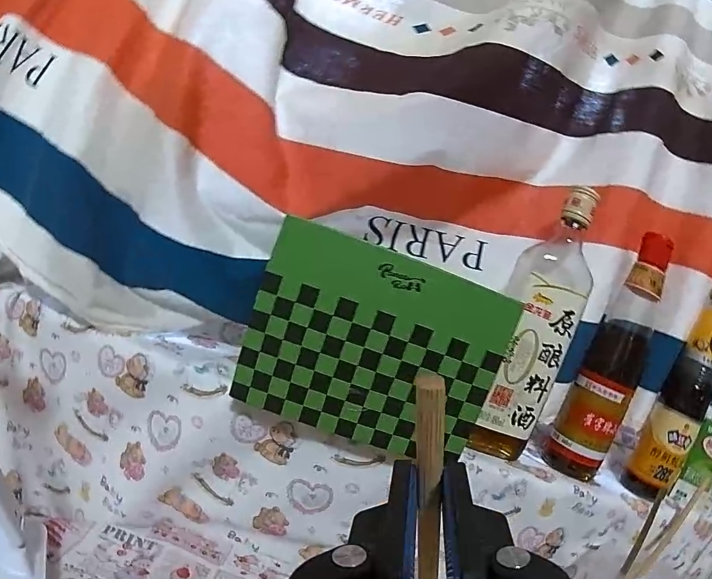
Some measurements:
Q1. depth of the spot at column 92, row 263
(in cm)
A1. Its depth is about 30.0 cm.

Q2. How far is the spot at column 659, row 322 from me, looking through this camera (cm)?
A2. 36.1 cm.

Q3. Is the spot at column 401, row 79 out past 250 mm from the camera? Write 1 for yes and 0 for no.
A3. 1

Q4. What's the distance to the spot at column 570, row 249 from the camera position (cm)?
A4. 33.5 cm or so.

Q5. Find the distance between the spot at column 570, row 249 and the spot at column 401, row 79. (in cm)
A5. Just about 20.7 cm.

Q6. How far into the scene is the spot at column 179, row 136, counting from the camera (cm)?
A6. The depth is 29.6 cm.

